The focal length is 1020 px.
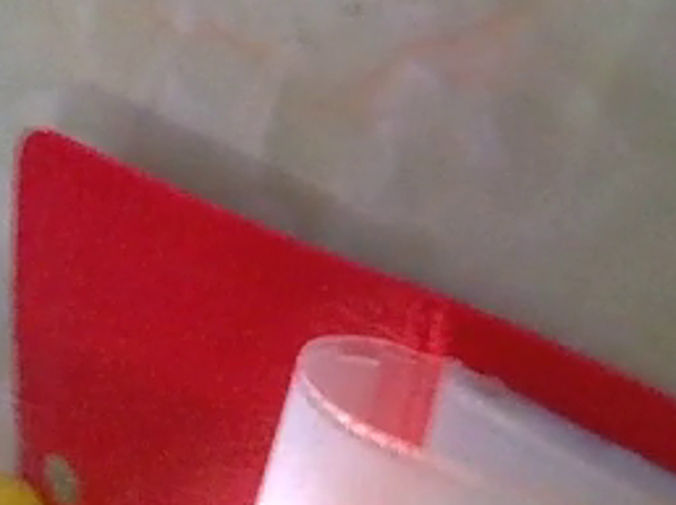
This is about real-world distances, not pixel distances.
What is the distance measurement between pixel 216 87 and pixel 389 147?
30mm

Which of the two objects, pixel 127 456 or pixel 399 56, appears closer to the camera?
pixel 399 56

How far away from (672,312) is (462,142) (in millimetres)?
29

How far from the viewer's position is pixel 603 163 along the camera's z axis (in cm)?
10.0

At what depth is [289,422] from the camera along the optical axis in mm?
121

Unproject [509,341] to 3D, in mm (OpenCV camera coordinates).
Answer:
(18, 9, 108)

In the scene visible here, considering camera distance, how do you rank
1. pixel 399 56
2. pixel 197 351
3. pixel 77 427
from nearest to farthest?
pixel 399 56 → pixel 197 351 → pixel 77 427

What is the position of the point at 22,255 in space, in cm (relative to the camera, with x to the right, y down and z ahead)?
(-5.1, 0.0, 16.7)

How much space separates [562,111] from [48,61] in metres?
0.090

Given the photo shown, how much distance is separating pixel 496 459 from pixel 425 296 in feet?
0.068

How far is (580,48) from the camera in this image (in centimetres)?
10.1

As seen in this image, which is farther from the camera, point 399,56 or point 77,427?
point 77,427

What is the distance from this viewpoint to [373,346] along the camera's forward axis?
0.380 ft

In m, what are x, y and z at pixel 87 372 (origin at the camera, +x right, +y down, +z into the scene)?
(-0.037, 0.018, 0.155)

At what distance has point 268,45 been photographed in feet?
0.423

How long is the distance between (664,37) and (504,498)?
47mm

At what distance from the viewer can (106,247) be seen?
150 mm

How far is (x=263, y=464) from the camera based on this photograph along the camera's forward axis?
12.9 centimetres

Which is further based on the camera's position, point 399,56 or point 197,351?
point 197,351

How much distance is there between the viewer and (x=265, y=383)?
0.419ft

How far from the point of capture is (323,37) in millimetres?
123

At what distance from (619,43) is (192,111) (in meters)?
0.063

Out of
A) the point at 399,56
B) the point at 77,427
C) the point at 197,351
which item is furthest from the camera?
the point at 77,427
